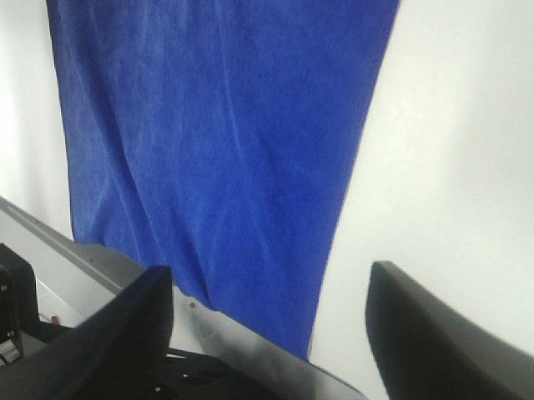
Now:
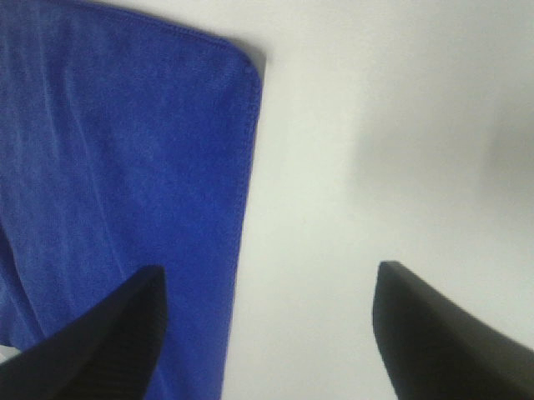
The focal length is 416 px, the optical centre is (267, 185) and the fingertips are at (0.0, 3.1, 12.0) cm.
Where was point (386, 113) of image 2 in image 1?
out of view
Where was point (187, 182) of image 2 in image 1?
[323, 30]
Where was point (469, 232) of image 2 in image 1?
out of view
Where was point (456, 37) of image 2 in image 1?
out of view
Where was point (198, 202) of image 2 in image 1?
[333, 51]
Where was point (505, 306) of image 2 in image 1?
out of view
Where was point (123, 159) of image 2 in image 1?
[256, 16]
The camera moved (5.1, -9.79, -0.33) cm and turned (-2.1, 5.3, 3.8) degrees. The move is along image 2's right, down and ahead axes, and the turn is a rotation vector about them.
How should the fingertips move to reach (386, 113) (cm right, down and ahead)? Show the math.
In image 1: out of view, so can't triangulate
Depth ≈ 18.5 cm
Right of the camera = (x − centre x) × depth ÷ focal length = (386 − 267) × 18.5 ÷ 416 = 5.3 cm
Down from the camera = (y − centre y) × depth ÷ focal length = (113 − 185) × 18.5 ÷ 416 = -3.2 cm
Offset = (right, down, depth) − fingertips = (5.3, -3.2, 18.5) − (0.0, 3.1, 12.0) = (5.3, -6.3, 6.5) cm
If I closed now, would that point be between the fingertips? no
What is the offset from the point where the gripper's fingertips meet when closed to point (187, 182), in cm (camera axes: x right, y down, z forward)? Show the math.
In image 1: (323, 30)
Lens distortion: small
Without the rotation = (323, 30) rotated by (2.1, -5.3, -3.8) degrees = (274, 11)
Disparity in y = 11 − 182 = -171 px
Pixels from centre = 11 − 185 = -174 px
Depth = (focal length × move down − pixels from centre × move ahead) ÷ disparity = (416 × (-9.79) − (-174) × (-0.33)) ÷ (-171) = (-4072.64 − 57.42) ÷ (-171) = -4130.06 ÷ (-171) = 24.2 cm
Right of the camera = (x − centre x) × depth ÷ focal length = (187 − 267) × 24.2 ÷ 416 = -4.7 cm
Down from the camera = (y − centre y) × depth ÷ focal length = (182 − 185) × 24.2 ÷ 416 = -0.2 cm
Offset = (right, down, depth) − fingertips = (-4.7, -0.2, 24.2) − (0.0, 3.1, 12.0) = (-4.7, -3.3, 12.2) cm
If I closed now, would that point be between the fingertips? no
